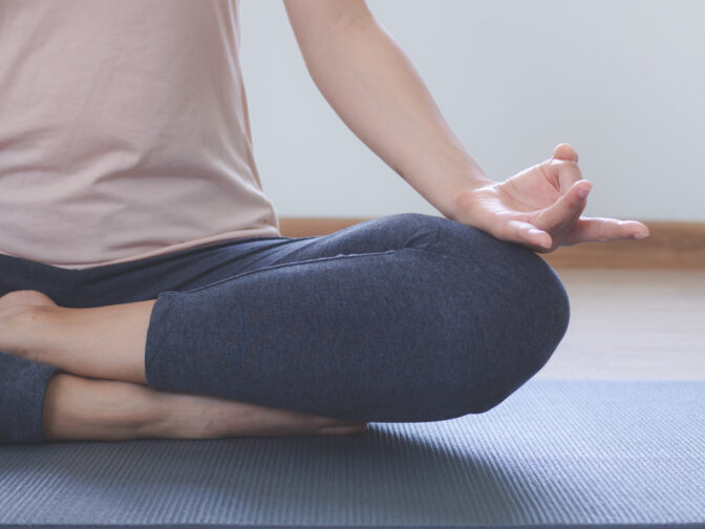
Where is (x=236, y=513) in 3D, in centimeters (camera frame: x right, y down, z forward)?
(-9, 20, 77)

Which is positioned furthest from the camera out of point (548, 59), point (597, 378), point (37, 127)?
point (548, 59)

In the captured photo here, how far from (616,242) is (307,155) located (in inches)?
35.6

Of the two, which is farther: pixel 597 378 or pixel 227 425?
pixel 597 378

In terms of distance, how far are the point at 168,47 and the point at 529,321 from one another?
20.1 inches

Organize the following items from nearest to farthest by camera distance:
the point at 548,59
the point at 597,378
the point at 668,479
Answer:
the point at 668,479 → the point at 597,378 → the point at 548,59

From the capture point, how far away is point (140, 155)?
1.07m

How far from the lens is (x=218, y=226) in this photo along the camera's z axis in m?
1.10

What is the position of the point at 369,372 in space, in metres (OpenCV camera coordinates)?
(0.02, 0.10, 0.89)

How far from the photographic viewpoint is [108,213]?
1.06 metres

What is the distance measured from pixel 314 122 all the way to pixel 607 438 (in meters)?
1.89

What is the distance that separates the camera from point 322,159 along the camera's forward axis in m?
2.76

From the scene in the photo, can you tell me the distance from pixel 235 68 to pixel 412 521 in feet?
2.08

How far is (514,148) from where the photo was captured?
275cm

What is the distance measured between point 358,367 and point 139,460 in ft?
0.74

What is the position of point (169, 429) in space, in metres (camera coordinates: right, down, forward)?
(-0.18, 0.17, 0.98)

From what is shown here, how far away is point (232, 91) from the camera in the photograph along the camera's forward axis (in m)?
1.16

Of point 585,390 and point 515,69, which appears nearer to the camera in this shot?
point 585,390

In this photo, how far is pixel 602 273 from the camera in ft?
8.68

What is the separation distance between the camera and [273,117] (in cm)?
276

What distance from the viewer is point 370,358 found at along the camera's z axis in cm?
89

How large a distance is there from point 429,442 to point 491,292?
20 cm

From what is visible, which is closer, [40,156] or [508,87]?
[40,156]
